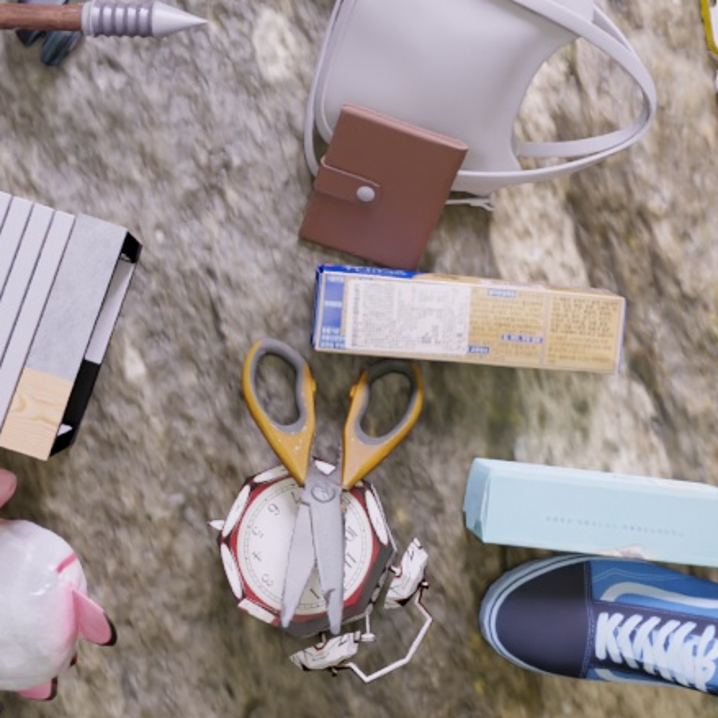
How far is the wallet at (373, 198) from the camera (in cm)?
100.0
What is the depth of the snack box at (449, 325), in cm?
101.3
